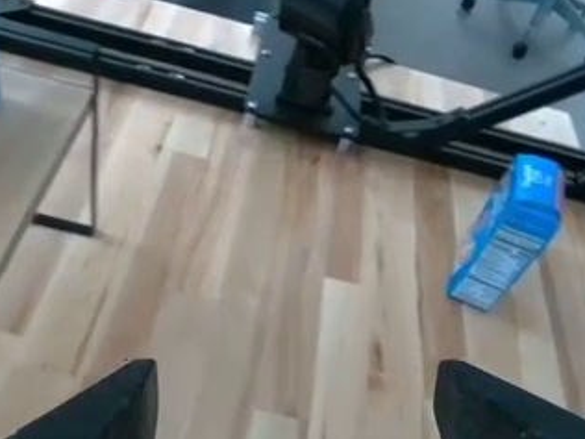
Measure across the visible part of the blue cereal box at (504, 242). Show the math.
Physical size ≈ 14.2 cm
Edges: (464, 303), (557, 164)
Apparent size = √((557 − 464)² + (303 − 164)²) = 167 px
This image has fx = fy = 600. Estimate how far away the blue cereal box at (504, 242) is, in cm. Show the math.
Distance = focal length × physical size ÷ apparent size = 600 × 14.2 ÷ 167 = 51.0 cm
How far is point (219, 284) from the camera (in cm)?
51.3
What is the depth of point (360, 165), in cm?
65.2
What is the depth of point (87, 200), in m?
0.538
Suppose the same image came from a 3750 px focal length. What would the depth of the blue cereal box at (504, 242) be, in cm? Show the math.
Distance = focal length × physical size ÷ apparent size = 3750 × 14.2 ÷ 167 = 318.9 cm
